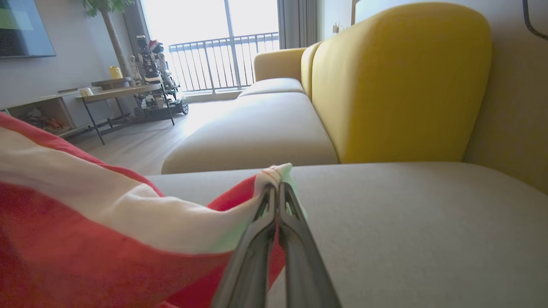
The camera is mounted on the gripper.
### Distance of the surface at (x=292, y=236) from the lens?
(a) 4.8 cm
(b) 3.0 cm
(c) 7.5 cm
(c)

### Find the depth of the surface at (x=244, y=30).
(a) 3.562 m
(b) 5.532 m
(a)

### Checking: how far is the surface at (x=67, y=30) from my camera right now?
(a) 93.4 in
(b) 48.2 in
(a)

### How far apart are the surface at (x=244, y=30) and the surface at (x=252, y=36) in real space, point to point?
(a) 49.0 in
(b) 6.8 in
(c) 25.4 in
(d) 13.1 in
(b)

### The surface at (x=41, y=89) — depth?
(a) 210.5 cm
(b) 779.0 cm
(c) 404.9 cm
(a)

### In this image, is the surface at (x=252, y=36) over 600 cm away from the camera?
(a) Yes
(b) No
(b)

